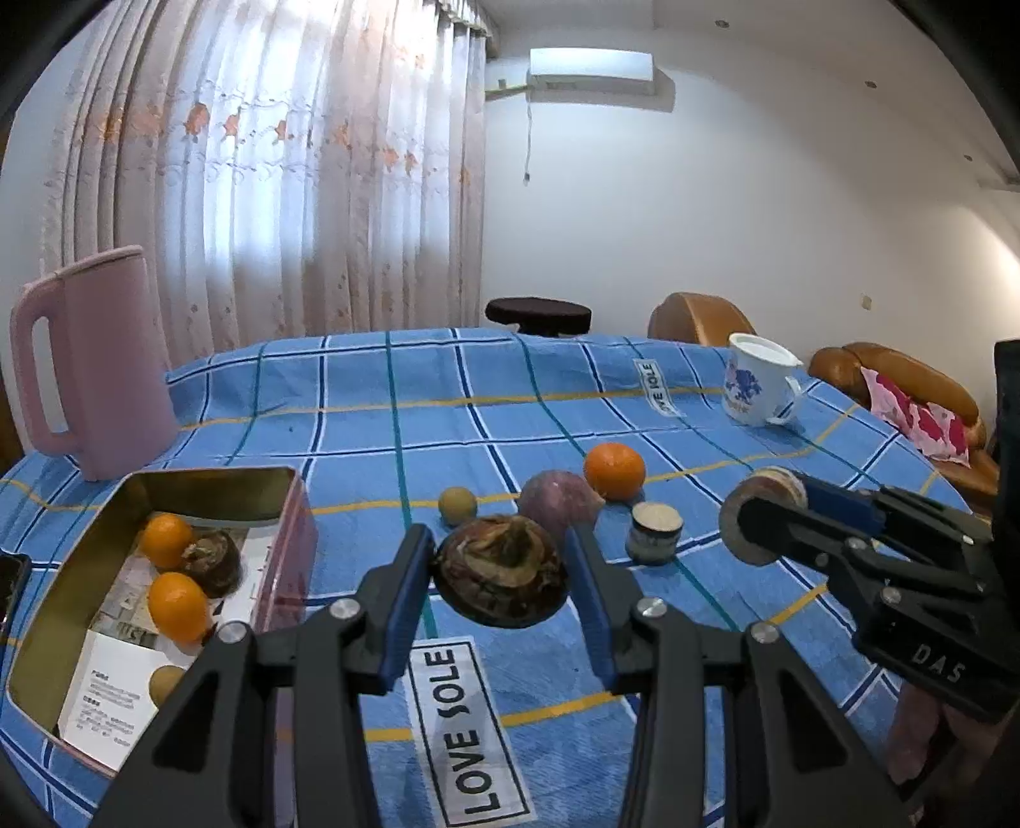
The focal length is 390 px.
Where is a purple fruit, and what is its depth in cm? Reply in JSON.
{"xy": [558, 500], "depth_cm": 20.9}
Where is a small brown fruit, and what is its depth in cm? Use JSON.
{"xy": [458, 505], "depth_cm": 24.1}
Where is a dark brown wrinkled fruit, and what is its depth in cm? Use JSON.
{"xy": [501, 577], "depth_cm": 10.5}
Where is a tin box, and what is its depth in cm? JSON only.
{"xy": [211, 485], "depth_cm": 20.3}
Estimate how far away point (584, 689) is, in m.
0.14
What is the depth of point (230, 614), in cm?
15.7
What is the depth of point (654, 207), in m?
2.03
